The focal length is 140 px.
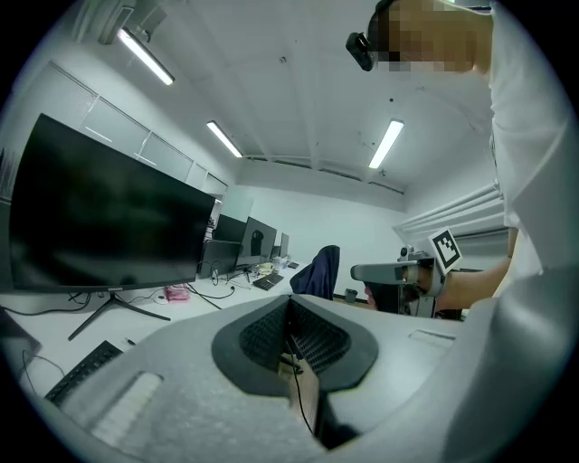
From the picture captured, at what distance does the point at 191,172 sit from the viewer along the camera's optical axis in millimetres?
2773

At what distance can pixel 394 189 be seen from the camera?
3.532 meters

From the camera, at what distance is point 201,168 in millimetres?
3029

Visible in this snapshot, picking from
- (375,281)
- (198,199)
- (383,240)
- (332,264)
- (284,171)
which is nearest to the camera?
(375,281)

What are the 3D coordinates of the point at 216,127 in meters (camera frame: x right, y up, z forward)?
(-1.460, 2.063, 2.174)

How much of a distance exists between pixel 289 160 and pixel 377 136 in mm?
2678

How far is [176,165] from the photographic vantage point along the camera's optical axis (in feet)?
7.712

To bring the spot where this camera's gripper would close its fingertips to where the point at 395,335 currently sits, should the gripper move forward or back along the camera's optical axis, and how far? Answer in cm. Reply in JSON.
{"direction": "back", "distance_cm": 7.2}

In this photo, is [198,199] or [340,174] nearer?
[198,199]

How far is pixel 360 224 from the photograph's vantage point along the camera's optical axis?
3517 millimetres

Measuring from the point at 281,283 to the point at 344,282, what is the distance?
2.787 meters

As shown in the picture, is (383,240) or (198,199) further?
(383,240)

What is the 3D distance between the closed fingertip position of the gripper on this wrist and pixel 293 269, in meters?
1.833

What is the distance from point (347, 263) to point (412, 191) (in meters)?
2.814

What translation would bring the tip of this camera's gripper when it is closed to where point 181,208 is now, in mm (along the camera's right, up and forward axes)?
(-370, 124, 277)

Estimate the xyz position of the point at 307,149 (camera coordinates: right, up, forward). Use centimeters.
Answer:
(48.8, 218.8, 341.4)

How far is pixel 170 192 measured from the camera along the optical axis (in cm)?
33.8

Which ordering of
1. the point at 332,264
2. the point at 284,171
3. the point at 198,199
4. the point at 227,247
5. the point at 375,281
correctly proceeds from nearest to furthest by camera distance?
the point at 375,281 < the point at 198,199 < the point at 332,264 < the point at 227,247 < the point at 284,171

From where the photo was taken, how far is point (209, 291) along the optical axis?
635mm

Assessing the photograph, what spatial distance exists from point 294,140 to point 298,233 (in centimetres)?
249.9

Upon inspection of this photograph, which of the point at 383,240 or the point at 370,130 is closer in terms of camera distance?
the point at 370,130

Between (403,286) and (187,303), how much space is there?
72.7 centimetres

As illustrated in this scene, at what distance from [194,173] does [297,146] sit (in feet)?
9.045

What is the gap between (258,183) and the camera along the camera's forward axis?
431.1 centimetres

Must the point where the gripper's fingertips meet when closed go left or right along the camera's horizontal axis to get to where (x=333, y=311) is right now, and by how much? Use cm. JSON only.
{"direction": "right", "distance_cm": 1.8}

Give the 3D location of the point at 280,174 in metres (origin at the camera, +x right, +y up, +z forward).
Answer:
(-0.273, 1.801, 4.251)

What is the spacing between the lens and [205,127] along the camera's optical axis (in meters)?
2.622
